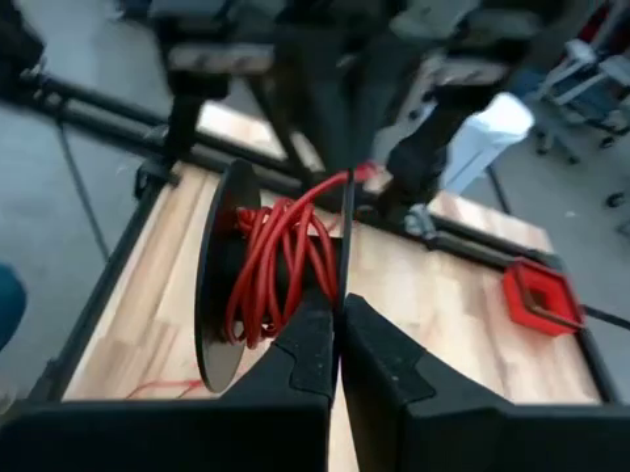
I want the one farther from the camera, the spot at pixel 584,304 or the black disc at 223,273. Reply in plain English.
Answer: The spot at pixel 584,304 sits farther back.
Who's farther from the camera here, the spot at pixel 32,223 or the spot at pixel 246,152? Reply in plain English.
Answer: Looks like the spot at pixel 32,223.
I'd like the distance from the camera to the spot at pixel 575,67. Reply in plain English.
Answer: Roughly 2.85 meters from the viewpoint.
